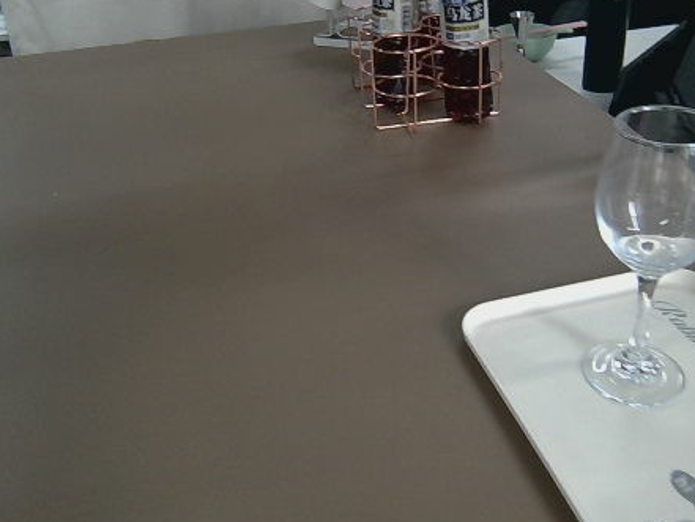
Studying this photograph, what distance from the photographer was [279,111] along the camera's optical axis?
1.05 m

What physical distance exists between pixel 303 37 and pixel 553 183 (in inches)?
28.91

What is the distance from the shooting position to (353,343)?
595 millimetres

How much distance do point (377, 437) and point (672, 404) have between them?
0.676 ft

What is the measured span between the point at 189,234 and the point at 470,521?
43.6cm

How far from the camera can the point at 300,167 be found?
883 millimetres

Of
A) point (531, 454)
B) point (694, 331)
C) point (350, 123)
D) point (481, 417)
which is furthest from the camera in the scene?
point (350, 123)

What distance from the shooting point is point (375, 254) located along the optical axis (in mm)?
706

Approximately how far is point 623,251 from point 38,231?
0.60 m

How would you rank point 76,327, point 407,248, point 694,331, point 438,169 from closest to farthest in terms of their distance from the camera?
point 694,331, point 76,327, point 407,248, point 438,169

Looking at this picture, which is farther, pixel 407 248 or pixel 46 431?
pixel 407 248

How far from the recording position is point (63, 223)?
80.1 centimetres

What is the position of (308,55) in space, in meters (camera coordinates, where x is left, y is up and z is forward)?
(0.070, 0.363, 1.270)

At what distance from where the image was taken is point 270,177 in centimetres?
86.7

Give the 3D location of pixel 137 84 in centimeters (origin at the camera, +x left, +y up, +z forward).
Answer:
(34.7, 29.3, 119.4)

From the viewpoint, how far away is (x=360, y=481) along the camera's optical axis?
47.8 cm

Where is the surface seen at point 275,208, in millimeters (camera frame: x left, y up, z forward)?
(79, 57, 797)

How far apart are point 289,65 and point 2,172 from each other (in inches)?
19.82

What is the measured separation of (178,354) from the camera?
0.60m

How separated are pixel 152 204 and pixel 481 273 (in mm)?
388

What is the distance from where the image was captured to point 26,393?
57.1 centimetres

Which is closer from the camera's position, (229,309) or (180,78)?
(229,309)

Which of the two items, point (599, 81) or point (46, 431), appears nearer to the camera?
point (46, 431)
